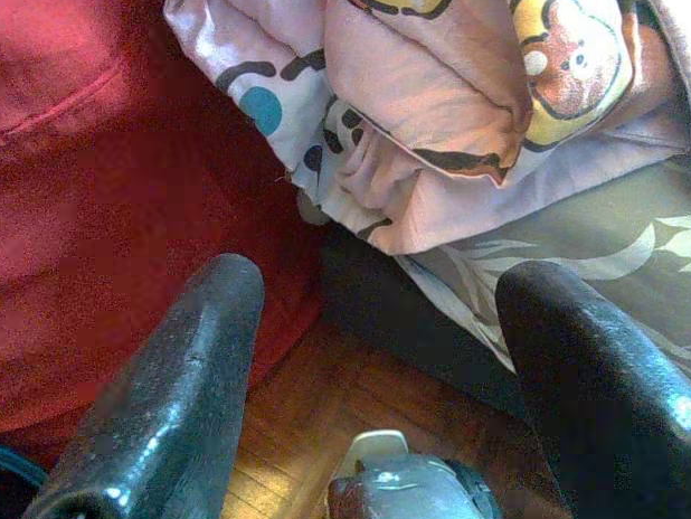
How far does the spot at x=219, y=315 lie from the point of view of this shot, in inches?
2.9
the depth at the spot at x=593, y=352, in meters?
0.069
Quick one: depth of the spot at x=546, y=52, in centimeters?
17.4
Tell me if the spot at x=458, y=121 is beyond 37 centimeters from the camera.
no
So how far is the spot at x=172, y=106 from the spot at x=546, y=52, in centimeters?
23.7
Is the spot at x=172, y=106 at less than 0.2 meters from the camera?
no
